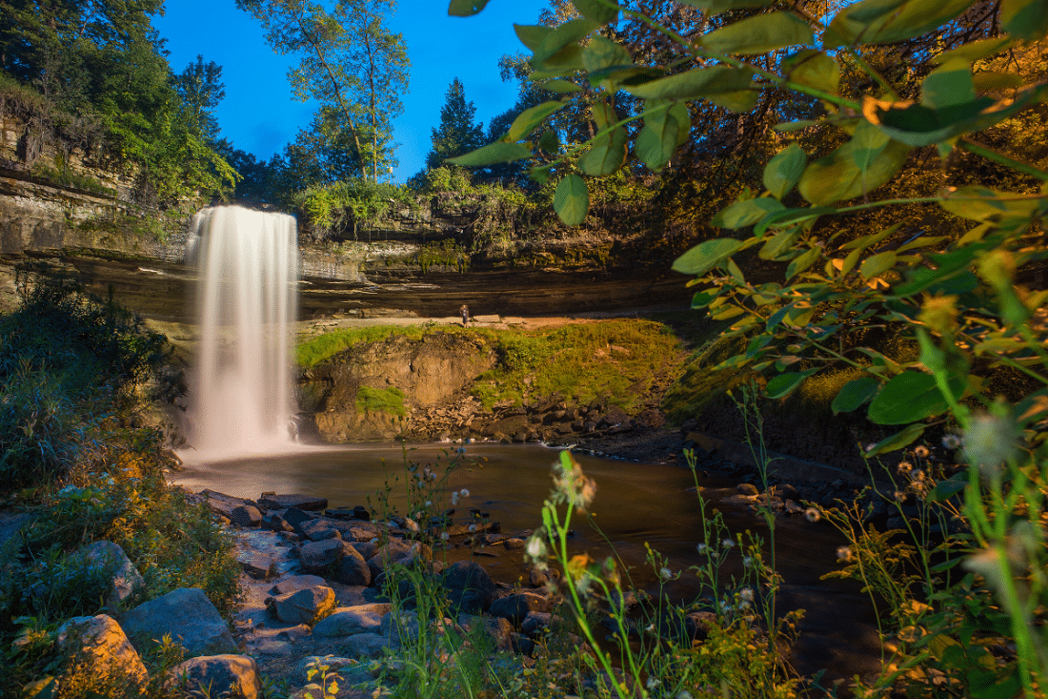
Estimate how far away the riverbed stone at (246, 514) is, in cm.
637.5
